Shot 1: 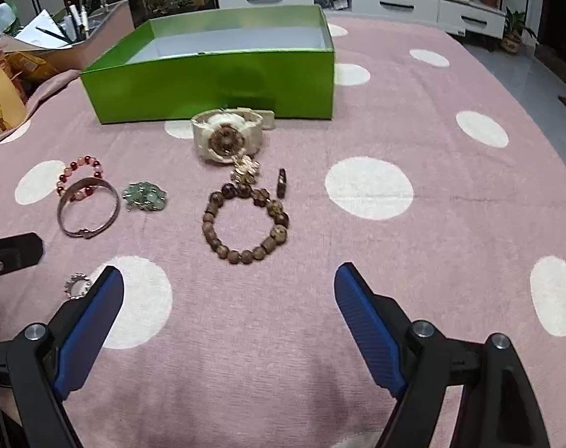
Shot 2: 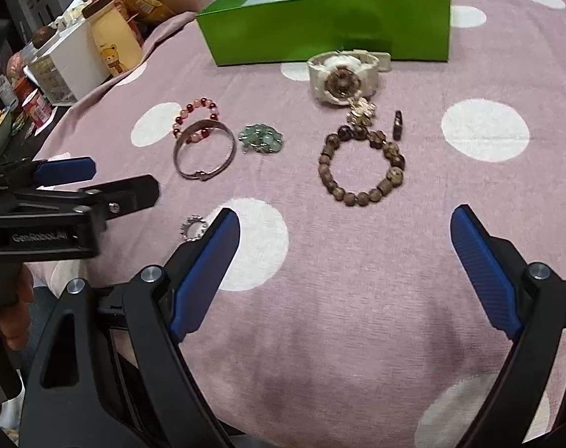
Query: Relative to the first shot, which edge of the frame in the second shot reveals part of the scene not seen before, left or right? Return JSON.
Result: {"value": "left"}
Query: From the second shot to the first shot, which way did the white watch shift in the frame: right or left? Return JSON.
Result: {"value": "left"}
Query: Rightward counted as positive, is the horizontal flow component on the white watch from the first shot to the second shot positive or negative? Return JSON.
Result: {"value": "positive"}
